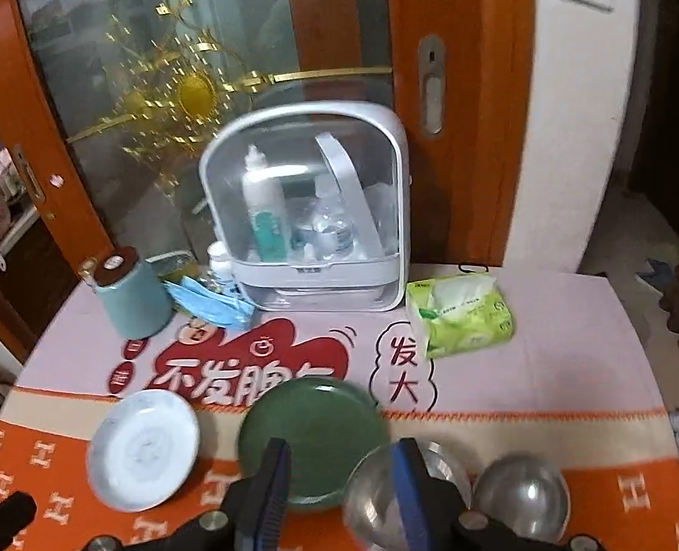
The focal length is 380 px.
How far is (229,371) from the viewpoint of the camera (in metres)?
0.52

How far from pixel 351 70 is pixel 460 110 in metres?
0.17

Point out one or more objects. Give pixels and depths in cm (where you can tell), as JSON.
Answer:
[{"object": "medium steel bowl", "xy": [390, 499]}, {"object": "small steel bowl", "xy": [520, 499], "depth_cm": 30.6}]

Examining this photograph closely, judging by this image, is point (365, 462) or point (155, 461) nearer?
point (365, 462)

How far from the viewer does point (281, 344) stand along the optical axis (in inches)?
21.50

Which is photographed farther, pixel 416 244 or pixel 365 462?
pixel 416 244

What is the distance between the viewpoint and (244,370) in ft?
1.69

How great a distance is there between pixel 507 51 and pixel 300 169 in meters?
0.33

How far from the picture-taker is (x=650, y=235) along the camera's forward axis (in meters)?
1.92

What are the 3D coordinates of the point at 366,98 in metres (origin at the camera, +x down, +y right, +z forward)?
(-0.267, 0.039, 0.522)

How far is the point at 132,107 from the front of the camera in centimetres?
54.8

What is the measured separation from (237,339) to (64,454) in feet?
1.13

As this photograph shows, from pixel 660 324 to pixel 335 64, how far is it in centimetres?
186.1

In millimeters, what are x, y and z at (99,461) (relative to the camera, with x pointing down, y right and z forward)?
(235, -331, 393)

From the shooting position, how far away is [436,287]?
18.92 inches

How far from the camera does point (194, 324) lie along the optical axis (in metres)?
0.60

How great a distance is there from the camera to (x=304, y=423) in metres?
0.44

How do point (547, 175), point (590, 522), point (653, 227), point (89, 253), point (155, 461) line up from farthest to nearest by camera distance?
point (653, 227) → point (89, 253) → point (547, 175) → point (155, 461) → point (590, 522)
